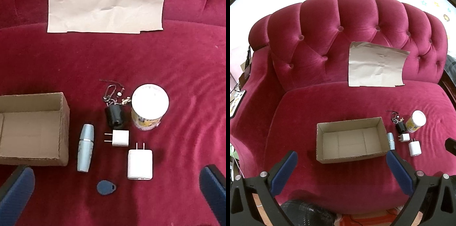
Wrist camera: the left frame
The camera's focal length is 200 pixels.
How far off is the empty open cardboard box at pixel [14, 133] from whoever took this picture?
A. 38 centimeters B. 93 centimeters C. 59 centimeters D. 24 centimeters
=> A.
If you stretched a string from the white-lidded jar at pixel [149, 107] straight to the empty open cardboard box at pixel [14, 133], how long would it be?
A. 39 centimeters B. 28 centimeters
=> B.
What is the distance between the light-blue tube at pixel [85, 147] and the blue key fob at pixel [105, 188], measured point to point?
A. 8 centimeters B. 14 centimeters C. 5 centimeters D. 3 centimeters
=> A.
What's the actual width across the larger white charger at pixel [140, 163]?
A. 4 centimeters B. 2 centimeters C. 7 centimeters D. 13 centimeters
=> A.
